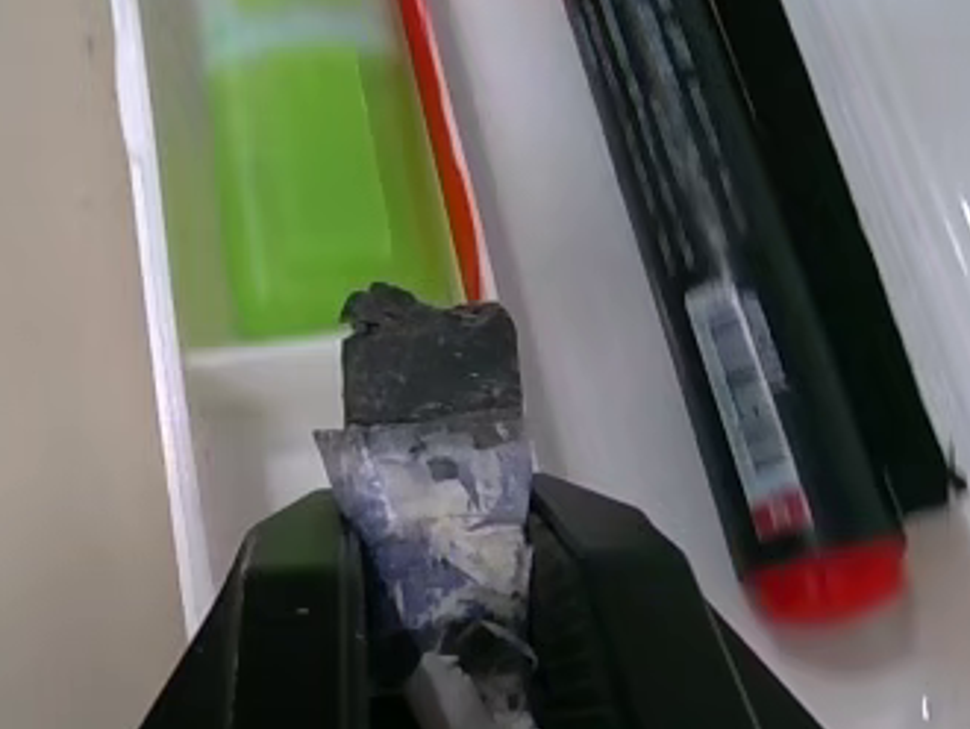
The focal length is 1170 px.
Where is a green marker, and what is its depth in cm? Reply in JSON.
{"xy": [318, 136], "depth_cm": 14.1}
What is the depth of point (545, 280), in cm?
15.3
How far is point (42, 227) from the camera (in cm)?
16.0
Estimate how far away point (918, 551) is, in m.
0.140
